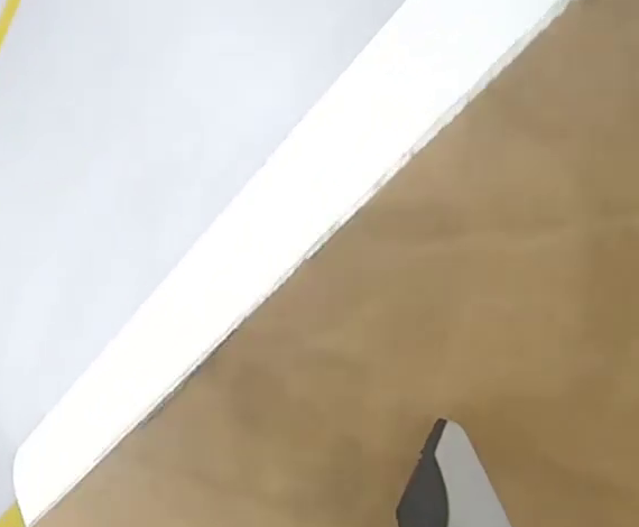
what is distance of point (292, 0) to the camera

124 centimeters.

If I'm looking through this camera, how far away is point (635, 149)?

11 centimeters.

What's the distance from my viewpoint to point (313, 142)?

40 centimeters.

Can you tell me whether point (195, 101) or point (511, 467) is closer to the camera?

Point (511, 467).

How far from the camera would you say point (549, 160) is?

11 centimeters.

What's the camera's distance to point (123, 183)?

144 centimeters.

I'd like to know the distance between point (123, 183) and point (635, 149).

146 centimeters.

